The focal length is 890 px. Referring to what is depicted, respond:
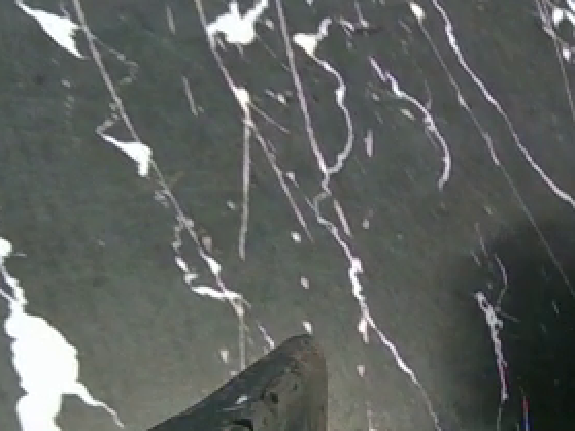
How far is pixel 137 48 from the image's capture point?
0.218 metres

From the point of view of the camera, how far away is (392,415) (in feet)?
0.634

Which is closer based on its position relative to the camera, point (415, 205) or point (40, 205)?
point (40, 205)

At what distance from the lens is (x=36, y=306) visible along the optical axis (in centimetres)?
18.2

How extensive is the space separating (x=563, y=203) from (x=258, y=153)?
0.086 metres

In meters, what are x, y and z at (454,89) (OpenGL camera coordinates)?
(0.047, 0.035, -0.246)

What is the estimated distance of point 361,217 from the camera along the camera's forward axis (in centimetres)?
21.5

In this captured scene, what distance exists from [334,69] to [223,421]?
0.466ft

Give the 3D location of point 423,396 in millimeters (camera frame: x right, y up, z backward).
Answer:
(30, -41, -197)

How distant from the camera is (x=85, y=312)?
0.185 metres

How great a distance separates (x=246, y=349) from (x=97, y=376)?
0.096ft

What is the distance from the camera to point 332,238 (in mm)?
210

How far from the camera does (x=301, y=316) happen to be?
0.651ft

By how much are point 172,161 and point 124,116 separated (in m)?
0.014

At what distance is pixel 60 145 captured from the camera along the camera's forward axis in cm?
20.0

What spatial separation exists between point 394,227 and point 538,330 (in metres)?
0.045

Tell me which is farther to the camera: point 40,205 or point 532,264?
point 532,264

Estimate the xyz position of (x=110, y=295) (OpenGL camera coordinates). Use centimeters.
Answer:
(-3.4, -1.6, -18.8)

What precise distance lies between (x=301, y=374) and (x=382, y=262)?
3.22 inches

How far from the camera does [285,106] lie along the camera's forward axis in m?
0.224
